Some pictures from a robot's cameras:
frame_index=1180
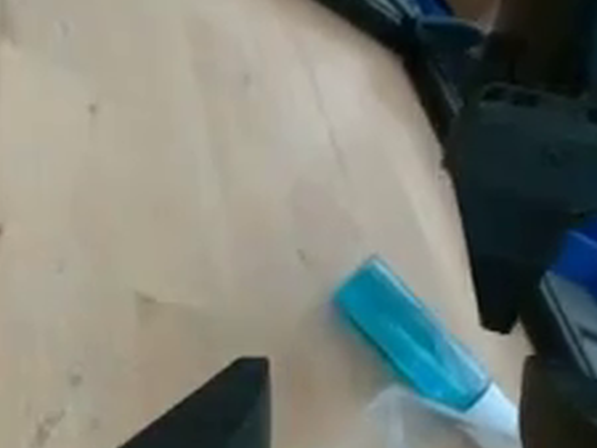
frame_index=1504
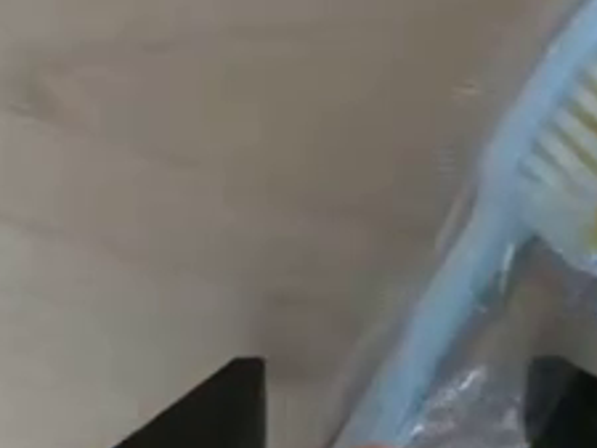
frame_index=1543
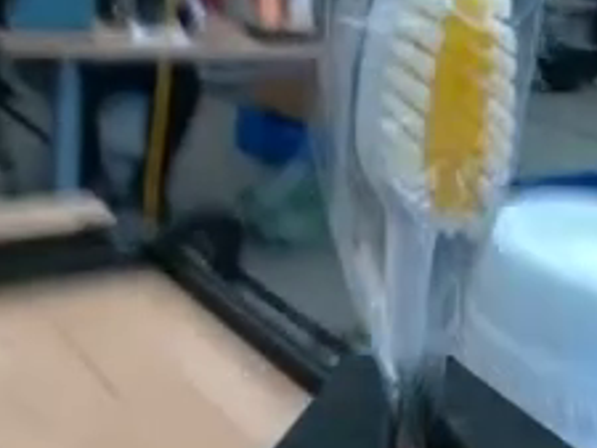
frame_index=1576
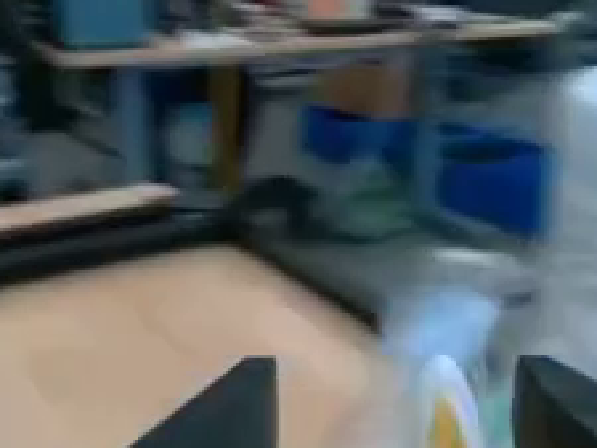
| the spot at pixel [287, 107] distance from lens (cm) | 385 |
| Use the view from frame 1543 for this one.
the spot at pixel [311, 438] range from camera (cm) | 8 |
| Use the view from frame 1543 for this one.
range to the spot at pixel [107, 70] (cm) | 265 |
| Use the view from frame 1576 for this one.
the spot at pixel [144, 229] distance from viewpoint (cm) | 71 |
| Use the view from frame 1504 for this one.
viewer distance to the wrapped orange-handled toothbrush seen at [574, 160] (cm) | 9 |
